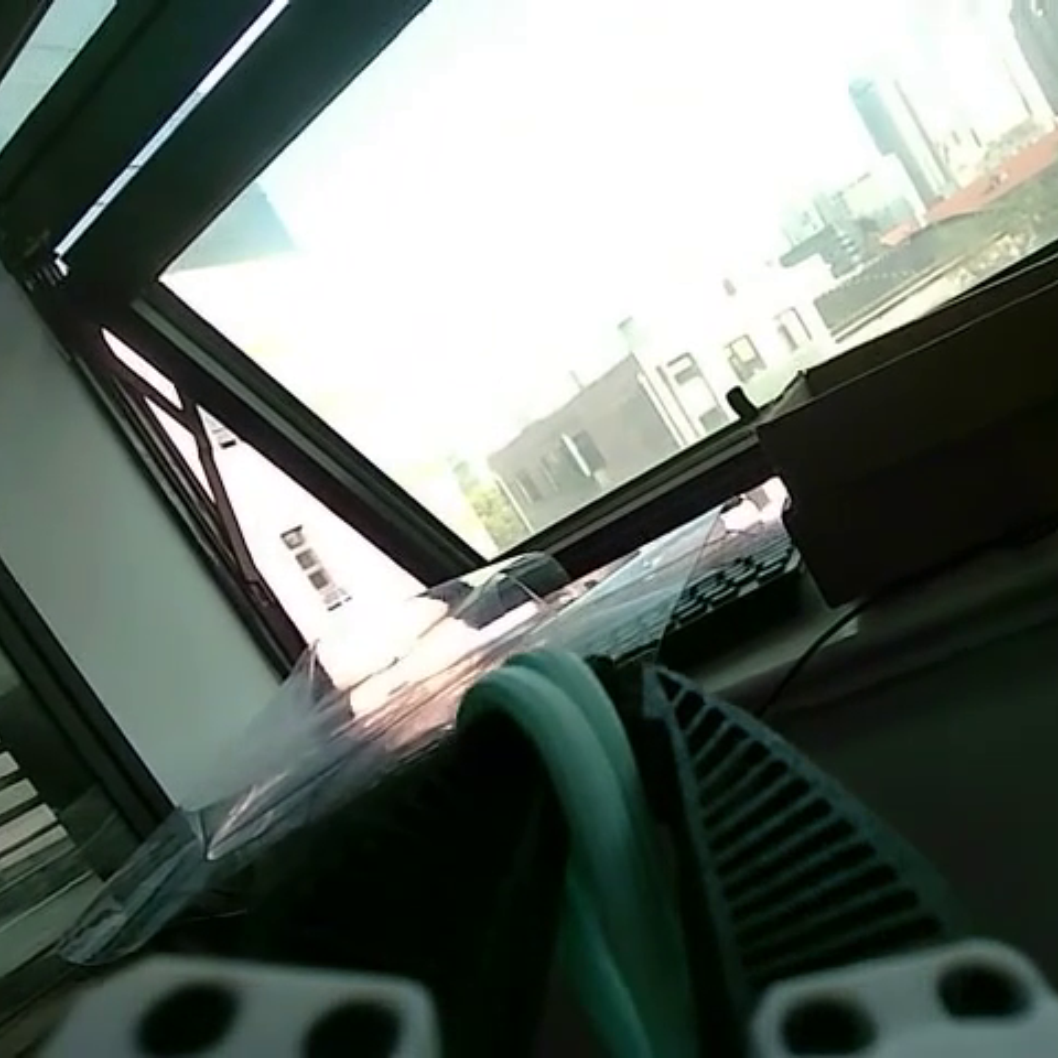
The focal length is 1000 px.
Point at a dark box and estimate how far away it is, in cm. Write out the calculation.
Pixel: (977, 422)
Opposite edges: (952, 330), (1037, 524)
Size in pixels = sqrt((1037 - 952)**2 + (524 - 330)**2) = 212 px
True size ~ 8.7 cm
Depth = focal length * true size / size in pixels = 1000 * 8.7 / 212 = 41.0 cm
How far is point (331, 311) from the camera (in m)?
0.885
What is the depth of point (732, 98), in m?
0.738
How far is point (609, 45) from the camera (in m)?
0.739
